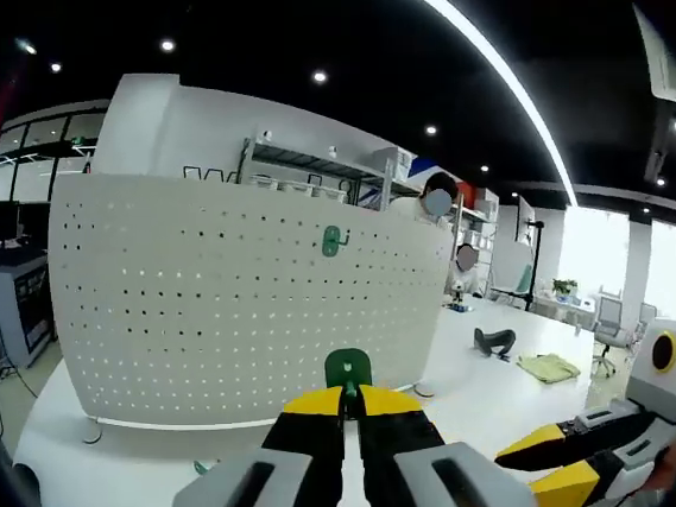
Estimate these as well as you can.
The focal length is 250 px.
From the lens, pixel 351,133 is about 309.1 centimetres away.
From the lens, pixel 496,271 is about 447.2 centimetres away.
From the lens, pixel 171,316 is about 26.2 centimetres away.
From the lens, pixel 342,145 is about 305.1 centimetres away.
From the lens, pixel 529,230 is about 171.6 centimetres away.
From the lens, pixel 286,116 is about 262.5 centimetres away.
